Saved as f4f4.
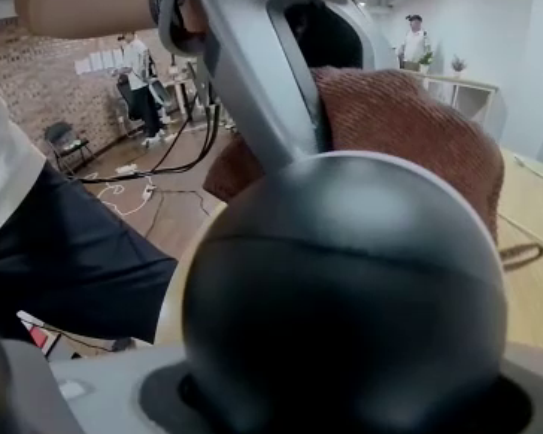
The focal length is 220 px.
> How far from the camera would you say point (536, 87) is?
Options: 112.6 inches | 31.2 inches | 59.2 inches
31.2 inches
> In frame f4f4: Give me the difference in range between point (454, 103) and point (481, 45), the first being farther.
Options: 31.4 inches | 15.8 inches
31.4 inches
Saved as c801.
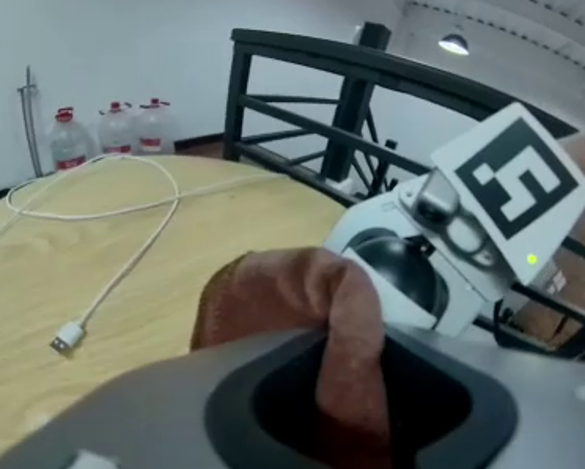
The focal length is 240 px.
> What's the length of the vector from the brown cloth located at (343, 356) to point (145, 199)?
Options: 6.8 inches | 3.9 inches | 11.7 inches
11.7 inches
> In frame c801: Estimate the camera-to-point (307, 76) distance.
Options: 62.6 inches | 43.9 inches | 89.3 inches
89.3 inches
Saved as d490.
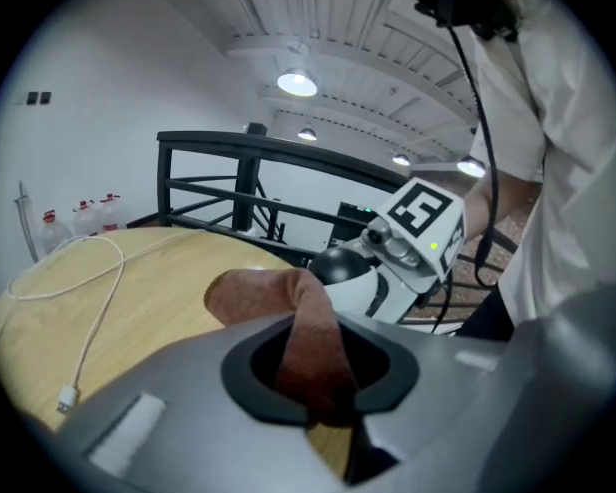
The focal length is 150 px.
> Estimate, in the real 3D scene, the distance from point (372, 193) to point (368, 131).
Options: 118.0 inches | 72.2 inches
72.2 inches
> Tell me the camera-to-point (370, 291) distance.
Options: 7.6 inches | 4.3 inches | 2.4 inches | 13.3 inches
4.3 inches
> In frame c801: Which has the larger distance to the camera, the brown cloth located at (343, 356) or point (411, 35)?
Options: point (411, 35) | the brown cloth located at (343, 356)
point (411, 35)
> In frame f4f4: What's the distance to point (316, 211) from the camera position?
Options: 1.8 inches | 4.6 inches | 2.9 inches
2.9 inches
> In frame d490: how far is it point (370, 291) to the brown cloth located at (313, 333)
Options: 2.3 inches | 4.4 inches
2.3 inches
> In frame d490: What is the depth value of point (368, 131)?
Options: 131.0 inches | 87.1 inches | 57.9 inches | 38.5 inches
131.0 inches
